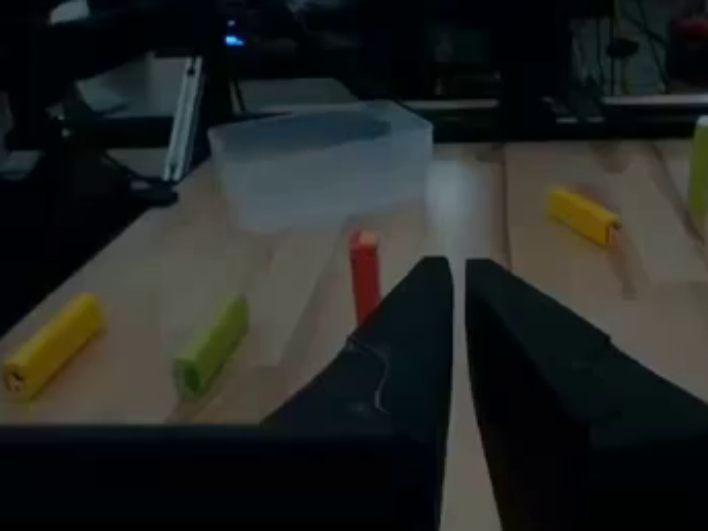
Which sideways direction should the gripper take to line up with the yellow block at (x=58, y=340)? Answer in JSON.
Answer: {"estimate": "left"}
Imagine someone sliding the yellow block at (x=58, y=340) over to the red bar block at (x=365, y=272). Right or left, in the image? Answer in JSON.
Answer: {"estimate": "right"}
Would going 53 cm forward leave the gripper's fingertips short of the red bar block at (x=365, y=272)? Answer in JSON.
Answer: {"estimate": false}
Would the fingertips undershoot the yellow block at (x=58, y=340) if the gripper advanced 40 cm? Answer in JSON.
Answer: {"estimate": false}
